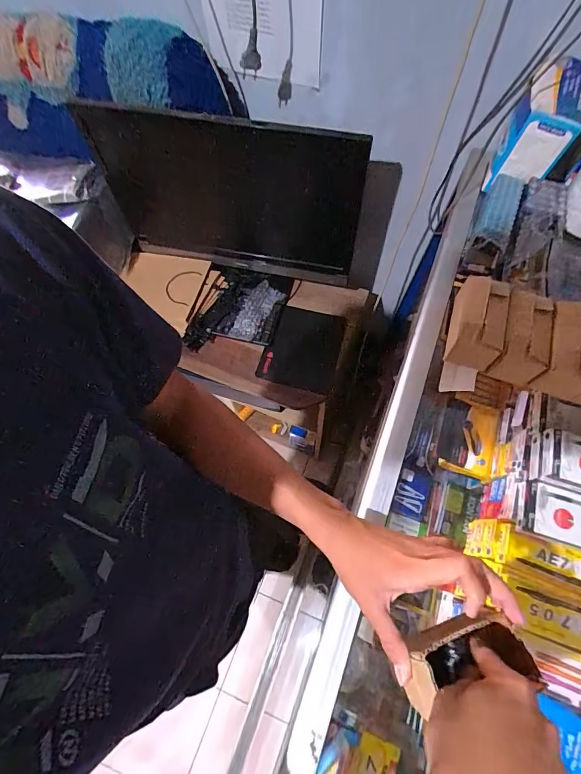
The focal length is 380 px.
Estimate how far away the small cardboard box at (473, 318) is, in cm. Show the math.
Edge pixels: (488, 277), (471, 369)
Actual span ~ 11.6 cm
Apparent span = sqrt((488 - 471)**2 + (369 - 277)**2) = 94 px
Depth = focal length * actual span / apparent span = 380 * 11.6 / 94 = 46.9 cm
